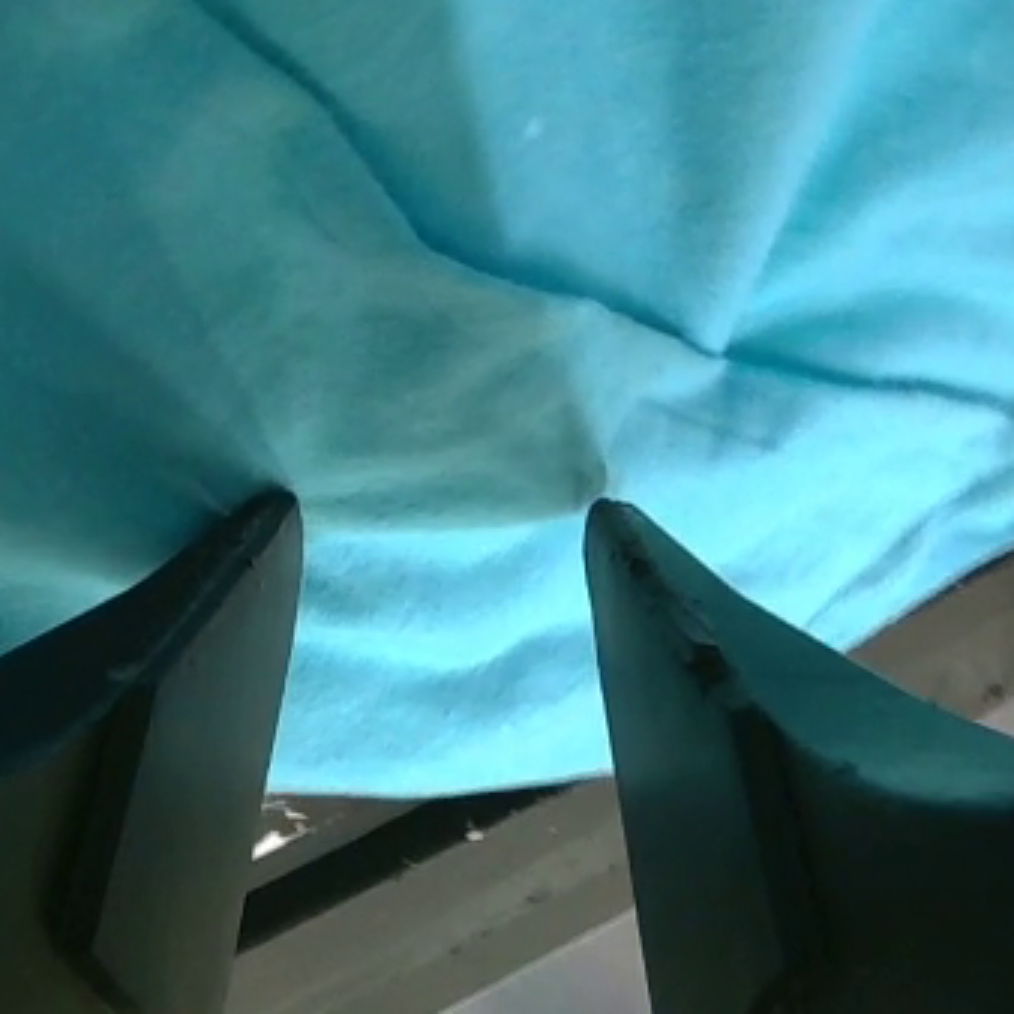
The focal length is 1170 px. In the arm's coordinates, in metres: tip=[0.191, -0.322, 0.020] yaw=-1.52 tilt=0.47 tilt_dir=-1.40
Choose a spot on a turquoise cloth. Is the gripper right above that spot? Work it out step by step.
Turquoise cloth: at (85, 91)
Spot straight below the gripper: (430, 522)
Error right in the image ≈ -0.027 m
Error up in the image ≈ 0.062 m
Image right, in the arm's axes = (cos(yaw), sin(yaw)) = (cos(-1.52), sin(-1.52)) = (0.051, -0.999)
Image up, in the arm's axes = (-sin(yaw), cos(yaw)) = (0.999, 0.051)
Move = error right * image right + error up * image up = -0.027 * (0.051, -0.999) + 0.062 * (0.999, 0.051) = (0.061, 0.030) m
New position = tip + move = (0.191, -0.322) + (0.061, 0.030) = (0.252, -0.292) m
Distance to move = sqrt(0.061^2 + 0.030^2) = 0.068 m
Lined up (within 0.02 m)? 0.068 >= 0.02, so no
